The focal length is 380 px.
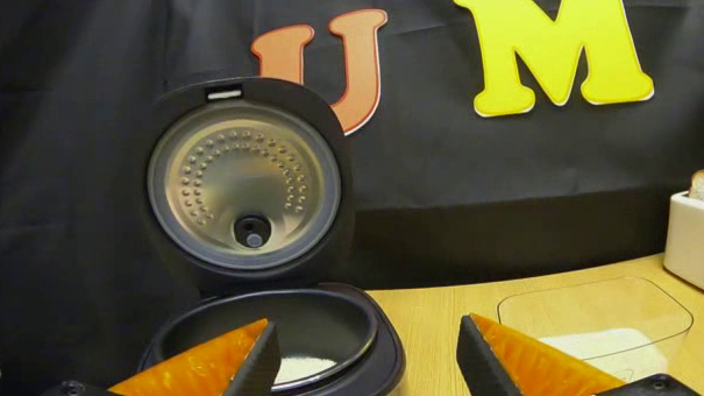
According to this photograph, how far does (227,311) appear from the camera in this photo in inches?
13.14

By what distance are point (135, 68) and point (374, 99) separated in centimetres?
59.3

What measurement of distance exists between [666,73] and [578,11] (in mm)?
195

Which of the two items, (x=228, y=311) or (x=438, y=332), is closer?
(x=228, y=311)

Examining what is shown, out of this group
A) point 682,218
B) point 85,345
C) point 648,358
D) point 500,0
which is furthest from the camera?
point 85,345

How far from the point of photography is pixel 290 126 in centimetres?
31.7

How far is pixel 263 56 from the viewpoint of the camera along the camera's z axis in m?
0.705

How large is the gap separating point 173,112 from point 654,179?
2.263ft

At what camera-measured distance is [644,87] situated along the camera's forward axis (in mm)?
436

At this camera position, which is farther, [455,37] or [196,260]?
[455,37]

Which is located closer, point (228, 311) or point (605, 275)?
point (228, 311)

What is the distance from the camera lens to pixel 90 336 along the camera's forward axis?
0.650m

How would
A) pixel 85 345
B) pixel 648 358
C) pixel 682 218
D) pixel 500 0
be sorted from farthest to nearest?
pixel 85 345
pixel 500 0
pixel 682 218
pixel 648 358

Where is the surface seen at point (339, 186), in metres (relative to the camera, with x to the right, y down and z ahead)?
(-0.012, -0.012, 0.355)

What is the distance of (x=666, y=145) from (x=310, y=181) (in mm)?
574

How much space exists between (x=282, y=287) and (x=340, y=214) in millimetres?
105

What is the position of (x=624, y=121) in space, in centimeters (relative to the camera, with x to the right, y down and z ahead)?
(44.3, -13.3, 46.9)

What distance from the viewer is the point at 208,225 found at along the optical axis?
1.140ft

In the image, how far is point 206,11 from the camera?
0.749 meters

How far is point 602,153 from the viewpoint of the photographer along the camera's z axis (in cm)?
49.7

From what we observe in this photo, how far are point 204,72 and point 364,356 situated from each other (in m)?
0.760

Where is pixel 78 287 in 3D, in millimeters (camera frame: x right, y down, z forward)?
(-621, 243, 645)

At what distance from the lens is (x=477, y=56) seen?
21.61 inches
